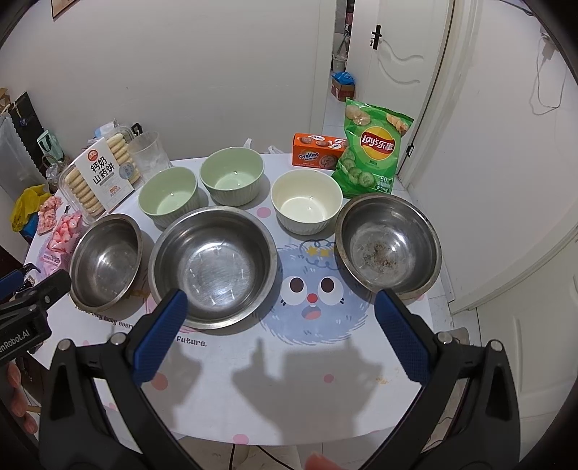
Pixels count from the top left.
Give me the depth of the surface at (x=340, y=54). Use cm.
230.4 cm.

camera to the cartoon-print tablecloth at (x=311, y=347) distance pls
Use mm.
265 mm.

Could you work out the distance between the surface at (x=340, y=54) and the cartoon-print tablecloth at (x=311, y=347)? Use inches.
132.6 in.

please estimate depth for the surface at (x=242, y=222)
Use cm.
32.9 cm.

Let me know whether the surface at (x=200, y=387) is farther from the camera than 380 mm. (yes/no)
No.

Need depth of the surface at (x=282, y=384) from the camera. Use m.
0.236 m.

